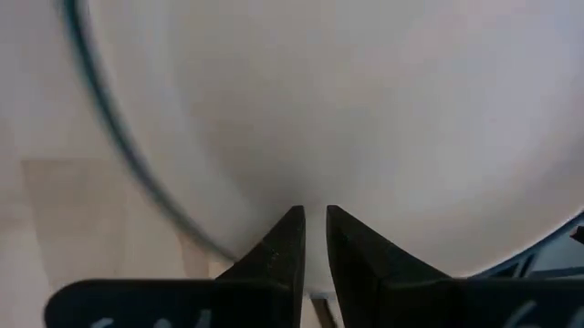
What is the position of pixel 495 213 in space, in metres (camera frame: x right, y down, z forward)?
(0.098, 0.023, 0.140)

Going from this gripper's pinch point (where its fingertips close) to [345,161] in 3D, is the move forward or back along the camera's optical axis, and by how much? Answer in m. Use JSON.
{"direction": "forward", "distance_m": 0.024}

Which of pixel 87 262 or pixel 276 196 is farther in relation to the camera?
pixel 87 262

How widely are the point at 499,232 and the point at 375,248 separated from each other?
10.6 centimetres

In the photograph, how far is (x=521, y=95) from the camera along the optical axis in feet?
0.424

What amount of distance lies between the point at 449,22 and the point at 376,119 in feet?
0.157

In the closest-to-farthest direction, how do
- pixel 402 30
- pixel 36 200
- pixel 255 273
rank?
1. pixel 255 273
2. pixel 402 30
3. pixel 36 200

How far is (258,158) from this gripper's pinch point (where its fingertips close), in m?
0.038

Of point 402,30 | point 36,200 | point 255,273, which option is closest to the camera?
point 255,273

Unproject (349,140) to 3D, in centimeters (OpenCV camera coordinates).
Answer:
(2.6, -1.1, 13.2)

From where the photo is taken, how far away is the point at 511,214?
139 mm

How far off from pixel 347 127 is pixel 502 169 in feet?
0.254

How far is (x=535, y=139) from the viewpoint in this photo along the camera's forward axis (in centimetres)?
13.3

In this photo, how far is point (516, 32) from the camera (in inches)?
4.75

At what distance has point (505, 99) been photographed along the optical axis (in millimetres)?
131

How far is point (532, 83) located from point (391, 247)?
0.112 metres

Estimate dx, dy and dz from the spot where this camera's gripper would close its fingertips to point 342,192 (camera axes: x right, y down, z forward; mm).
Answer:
(13, -6, 26)

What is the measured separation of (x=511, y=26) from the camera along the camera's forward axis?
4.72 inches

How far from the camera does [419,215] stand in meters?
0.140

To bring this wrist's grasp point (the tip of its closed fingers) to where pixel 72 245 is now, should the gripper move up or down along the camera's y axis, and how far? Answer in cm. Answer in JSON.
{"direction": "down", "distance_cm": 2.8}

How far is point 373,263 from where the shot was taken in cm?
6.4

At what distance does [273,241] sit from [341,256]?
0.022 m

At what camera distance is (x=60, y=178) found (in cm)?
15.4

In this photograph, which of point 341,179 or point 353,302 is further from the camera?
point 341,179

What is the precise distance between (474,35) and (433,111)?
0.112 ft

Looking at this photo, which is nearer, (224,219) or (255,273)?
(255,273)

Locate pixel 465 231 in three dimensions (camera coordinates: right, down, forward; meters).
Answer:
(0.084, 0.032, 0.142)
